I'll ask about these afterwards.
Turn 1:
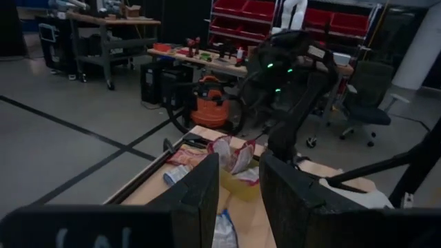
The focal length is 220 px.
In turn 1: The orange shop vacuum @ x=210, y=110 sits two hundred sixty-three centimetres from the camera.
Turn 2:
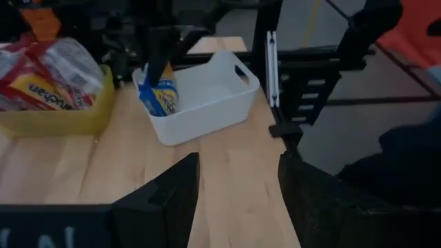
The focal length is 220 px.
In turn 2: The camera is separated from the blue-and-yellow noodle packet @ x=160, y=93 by thirty-five centimetres.
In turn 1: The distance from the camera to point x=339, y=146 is two hundred eighty-nine centimetres.
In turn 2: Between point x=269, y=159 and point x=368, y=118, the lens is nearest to point x=269, y=159.
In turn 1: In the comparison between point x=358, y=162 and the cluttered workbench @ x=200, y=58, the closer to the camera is point x=358, y=162.
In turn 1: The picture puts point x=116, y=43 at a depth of three hundred forty-four centimetres.
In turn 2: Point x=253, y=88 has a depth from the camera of forty centimetres.
